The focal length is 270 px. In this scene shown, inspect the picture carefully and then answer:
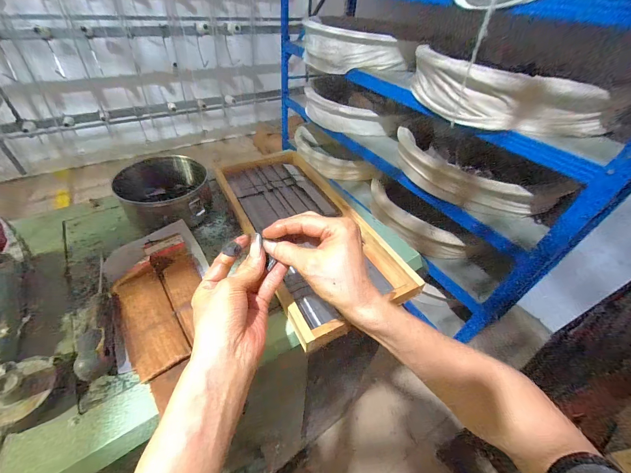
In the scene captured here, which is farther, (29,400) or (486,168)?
(486,168)

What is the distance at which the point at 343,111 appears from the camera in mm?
1808

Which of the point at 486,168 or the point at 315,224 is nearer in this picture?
the point at 315,224

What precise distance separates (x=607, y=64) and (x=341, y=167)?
3.989ft

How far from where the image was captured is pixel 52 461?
10.02 inches

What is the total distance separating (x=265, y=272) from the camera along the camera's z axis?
1.008 feet

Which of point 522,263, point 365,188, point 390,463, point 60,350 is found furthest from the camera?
point 365,188

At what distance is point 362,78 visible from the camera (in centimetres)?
155.3

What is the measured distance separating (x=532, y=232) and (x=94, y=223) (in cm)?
156.8

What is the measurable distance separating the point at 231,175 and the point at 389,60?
50.36 inches

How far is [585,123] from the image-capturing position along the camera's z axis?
3.227 feet

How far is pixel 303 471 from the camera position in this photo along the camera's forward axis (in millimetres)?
1218

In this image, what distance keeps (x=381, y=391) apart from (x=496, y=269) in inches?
32.94

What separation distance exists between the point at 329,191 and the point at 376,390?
1.283 m

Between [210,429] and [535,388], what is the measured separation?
1.084ft

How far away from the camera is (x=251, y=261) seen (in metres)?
0.293

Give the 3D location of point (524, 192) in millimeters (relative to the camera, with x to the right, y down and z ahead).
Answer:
(861, -179, 1121)

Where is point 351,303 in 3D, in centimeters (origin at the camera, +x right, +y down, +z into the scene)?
(3.5, 6.5, 26.4)

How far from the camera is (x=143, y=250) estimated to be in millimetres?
396

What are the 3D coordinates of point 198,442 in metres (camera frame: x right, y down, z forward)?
(-0.086, 0.153, 0.202)

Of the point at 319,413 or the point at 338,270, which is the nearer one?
the point at 338,270

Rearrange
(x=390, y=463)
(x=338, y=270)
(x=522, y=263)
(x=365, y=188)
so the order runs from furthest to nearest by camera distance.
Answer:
1. (x=365, y=188)
2. (x=390, y=463)
3. (x=522, y=263)
4. (x=338, y=270)

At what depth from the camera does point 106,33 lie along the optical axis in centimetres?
203.3
